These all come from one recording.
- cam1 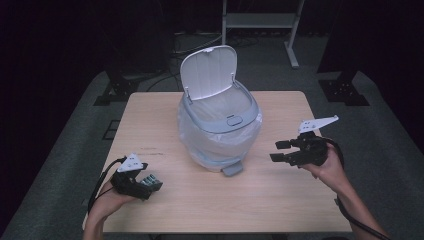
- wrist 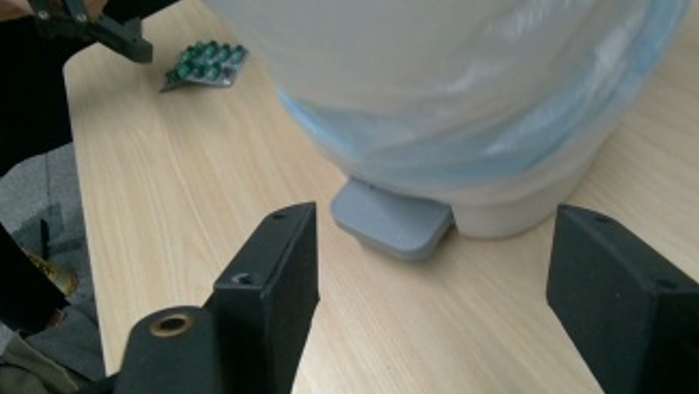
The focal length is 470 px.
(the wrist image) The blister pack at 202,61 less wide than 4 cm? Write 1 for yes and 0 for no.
0
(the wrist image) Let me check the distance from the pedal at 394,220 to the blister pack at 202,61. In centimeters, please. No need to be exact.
28 cm
